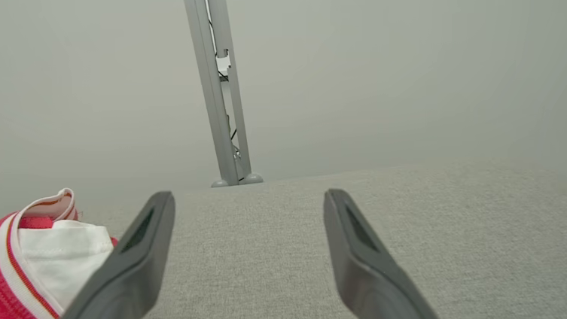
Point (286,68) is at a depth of 69.0 centimeters.
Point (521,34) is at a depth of 68.4 centimeters.
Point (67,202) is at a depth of 24.9 centimeters.
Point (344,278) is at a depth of 9.0 centimeters.
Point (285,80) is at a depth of 70.0 centimeters.
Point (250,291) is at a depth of 29.1 centimeters.
